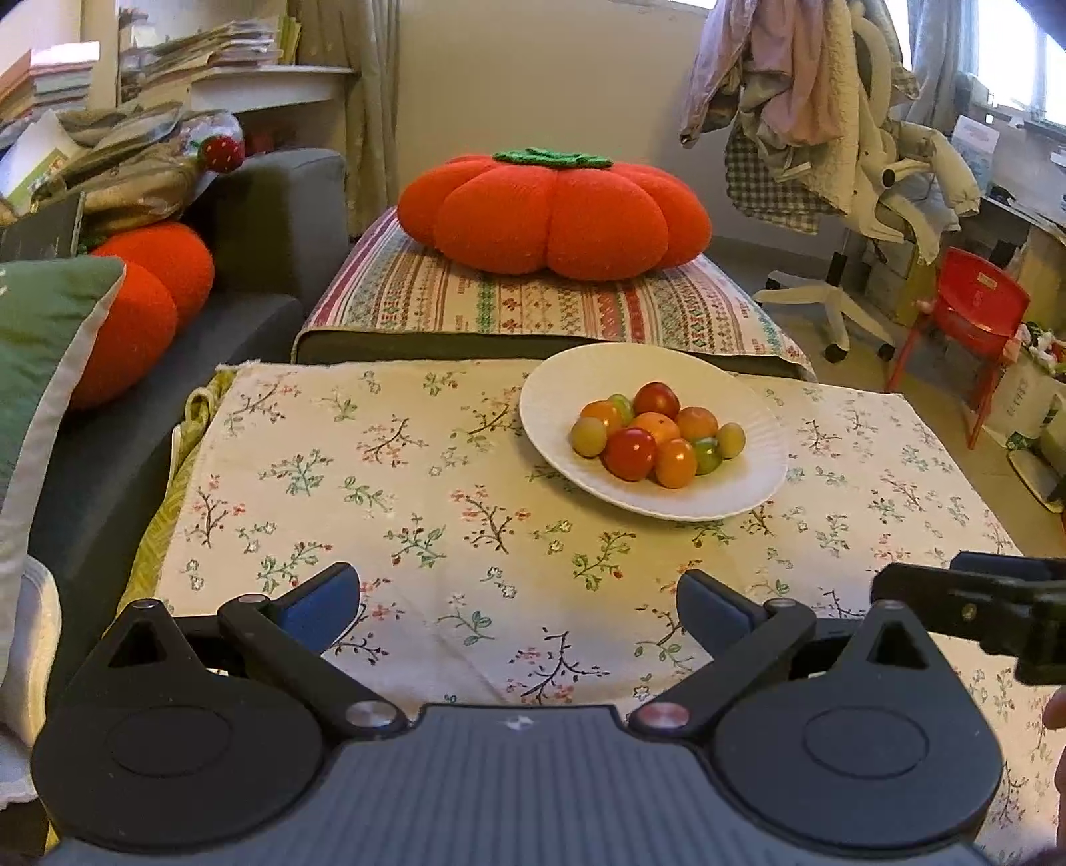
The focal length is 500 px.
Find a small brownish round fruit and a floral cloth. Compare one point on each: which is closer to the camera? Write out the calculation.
Small brownish round fruit: at (675, 458), depth ≈ 33.2 cm
Floral cloth: at (512, 587), depth ≈ 29.0 cm
Comparison: 29.0 < 33.2
Closer: floral cloth
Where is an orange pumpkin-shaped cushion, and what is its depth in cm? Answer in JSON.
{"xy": [512, 212], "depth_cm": 43.2}
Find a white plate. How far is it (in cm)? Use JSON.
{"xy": [575, 377], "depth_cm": 41.2}
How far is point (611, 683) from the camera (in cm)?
24.7
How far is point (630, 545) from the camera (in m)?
0.317
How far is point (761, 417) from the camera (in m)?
0.377
